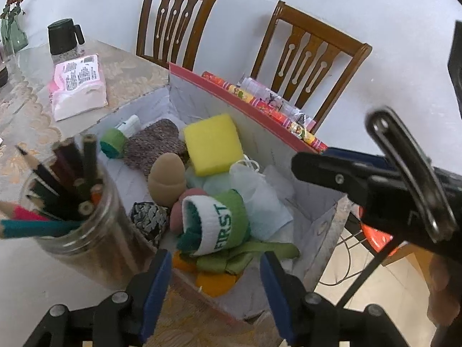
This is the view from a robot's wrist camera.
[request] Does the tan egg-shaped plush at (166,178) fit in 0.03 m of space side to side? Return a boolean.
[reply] False
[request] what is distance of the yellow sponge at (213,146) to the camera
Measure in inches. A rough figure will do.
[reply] About 9 in.
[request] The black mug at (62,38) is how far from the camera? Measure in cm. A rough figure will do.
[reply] Depth: 40 cm.
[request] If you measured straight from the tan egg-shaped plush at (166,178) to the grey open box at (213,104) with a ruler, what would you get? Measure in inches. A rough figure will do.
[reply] Close to 5 in.
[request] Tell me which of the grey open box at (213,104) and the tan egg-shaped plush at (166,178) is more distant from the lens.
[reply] The grey open box is the more distant one.
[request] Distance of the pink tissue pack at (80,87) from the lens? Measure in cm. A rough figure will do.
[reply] Somewhere near 27 cm.
